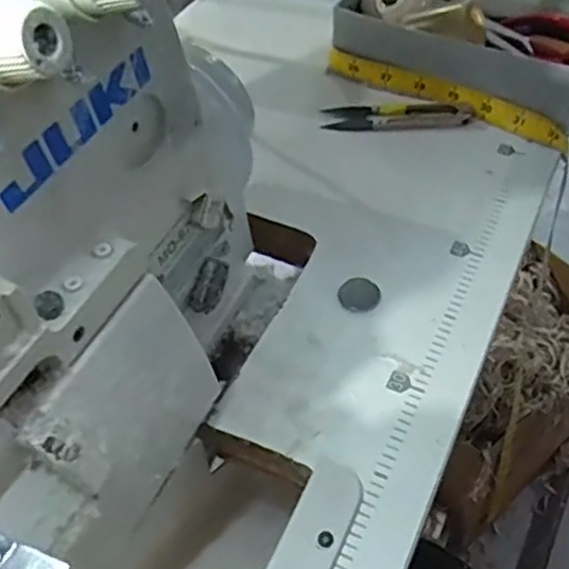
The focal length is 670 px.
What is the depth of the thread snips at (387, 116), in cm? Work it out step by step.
Opposite edges: (321, 125), (472, 118)
True size ~ 10.6 cm
Apparent size = sqrt((472 - 321)**2 + (125 - 118)**2) = 151 px
Depth = focal length * true size / apparent size = 670 * 10.6 / 151 = 47.0 cm
